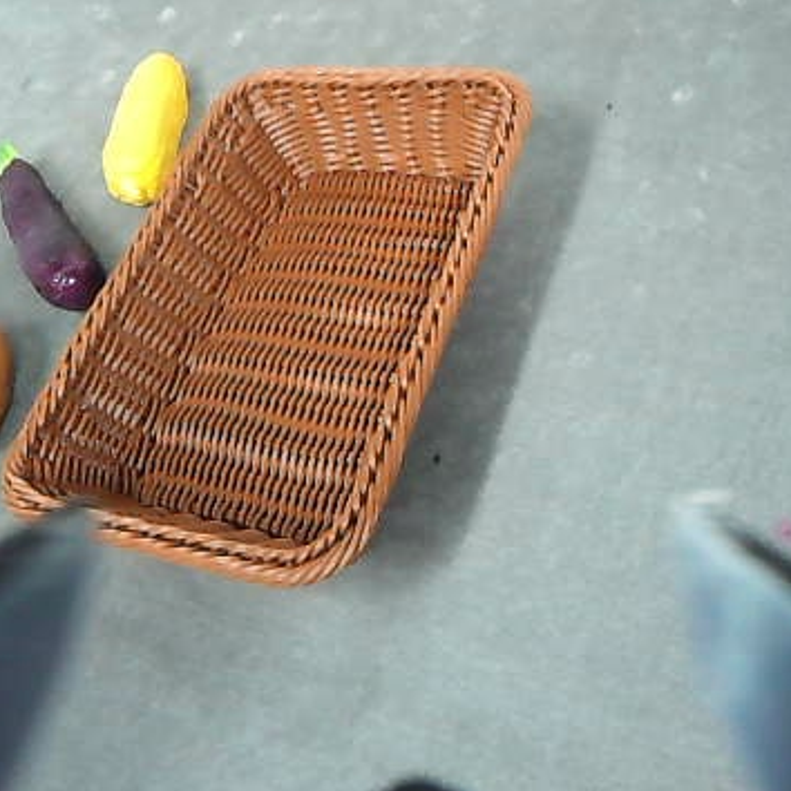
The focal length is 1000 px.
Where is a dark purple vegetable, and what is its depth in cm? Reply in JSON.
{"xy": [59, 260], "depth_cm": 59.1}
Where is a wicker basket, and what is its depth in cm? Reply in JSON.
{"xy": [226, 410], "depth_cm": 52.2}
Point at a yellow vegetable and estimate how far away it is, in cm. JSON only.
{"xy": [144, 141], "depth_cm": 64.7}
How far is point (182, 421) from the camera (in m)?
0.526
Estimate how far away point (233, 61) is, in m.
0.713
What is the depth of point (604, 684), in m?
0.398
